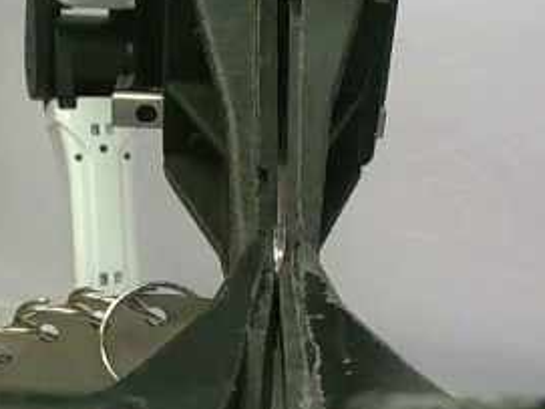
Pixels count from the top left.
Along the optical axis, the surface at (35, 246) is offset behind the surface at (250, 347) by 0.77 m.
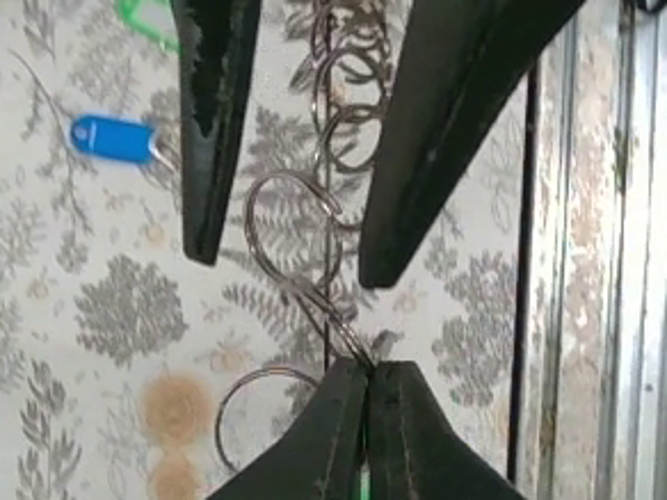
Along the optical axis, the surface at (307, 151) is offset behind the surface at (526, 12) by 0.38 m.
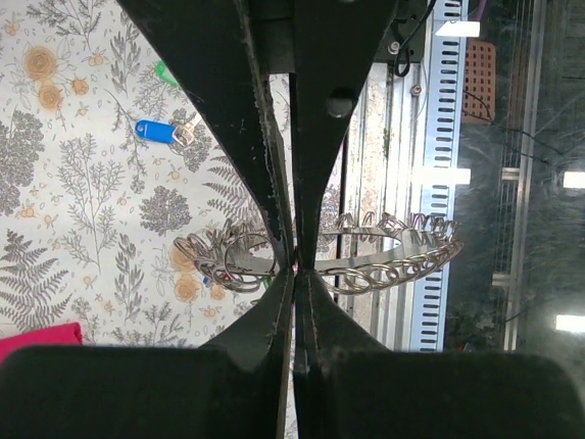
Along the optical axis, the surface at (43, 77) is offset behind the surface at (266, 189) by 0.36 m.
